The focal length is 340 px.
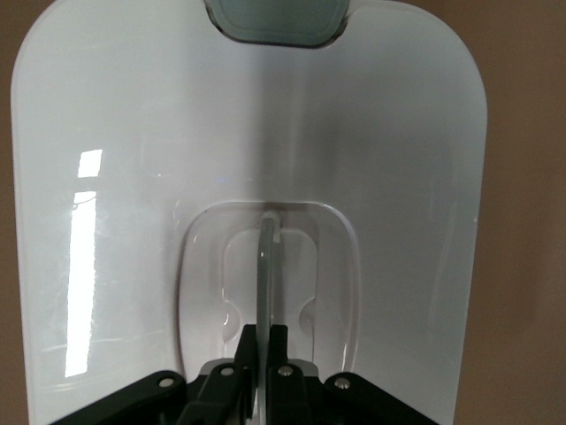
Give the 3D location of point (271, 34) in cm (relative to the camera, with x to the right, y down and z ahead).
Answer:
(-0.7, -8.8, 16.6)

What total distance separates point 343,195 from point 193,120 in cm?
8.4

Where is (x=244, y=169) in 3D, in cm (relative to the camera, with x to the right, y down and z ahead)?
(-2.0, -2.3, 16.9)

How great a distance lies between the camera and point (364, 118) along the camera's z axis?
179 mm

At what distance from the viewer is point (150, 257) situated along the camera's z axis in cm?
16.8

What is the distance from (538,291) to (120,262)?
362mm

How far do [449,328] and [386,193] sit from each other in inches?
3.72

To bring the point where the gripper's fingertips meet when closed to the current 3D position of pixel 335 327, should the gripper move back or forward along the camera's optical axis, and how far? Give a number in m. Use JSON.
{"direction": "forward", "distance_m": 0.021}

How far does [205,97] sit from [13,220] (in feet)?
0.385

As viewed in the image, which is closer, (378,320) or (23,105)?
(23,105)

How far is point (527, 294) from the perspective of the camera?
32.4 cm

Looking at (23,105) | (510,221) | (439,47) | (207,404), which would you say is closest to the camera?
(207,404)

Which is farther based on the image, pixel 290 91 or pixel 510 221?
pixel 510 221

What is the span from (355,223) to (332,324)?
0.183 feet

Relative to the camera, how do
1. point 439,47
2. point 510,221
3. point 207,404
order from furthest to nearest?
point 510,221 → point 439,47 → point 207,404

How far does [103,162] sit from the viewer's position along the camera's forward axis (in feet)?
0.540

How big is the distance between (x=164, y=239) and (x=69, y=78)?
0.087m

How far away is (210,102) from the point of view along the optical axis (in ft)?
0.553

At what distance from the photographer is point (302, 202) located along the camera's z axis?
0.174 meters

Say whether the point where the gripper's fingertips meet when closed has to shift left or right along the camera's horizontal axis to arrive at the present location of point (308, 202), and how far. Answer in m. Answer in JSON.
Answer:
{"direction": "right", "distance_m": 0.022}

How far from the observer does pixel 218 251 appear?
0.172 meters

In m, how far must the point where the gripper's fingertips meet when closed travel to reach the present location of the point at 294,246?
0.050

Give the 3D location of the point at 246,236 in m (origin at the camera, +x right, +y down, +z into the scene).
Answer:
(-0.020, 0.010, 0.172)

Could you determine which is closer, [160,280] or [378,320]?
[160,280]

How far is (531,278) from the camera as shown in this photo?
0.320 metres

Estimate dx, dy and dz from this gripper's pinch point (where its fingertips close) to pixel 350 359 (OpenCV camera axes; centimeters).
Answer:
(4.6, 1.8, 2.6)

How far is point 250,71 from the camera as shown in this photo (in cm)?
16.9
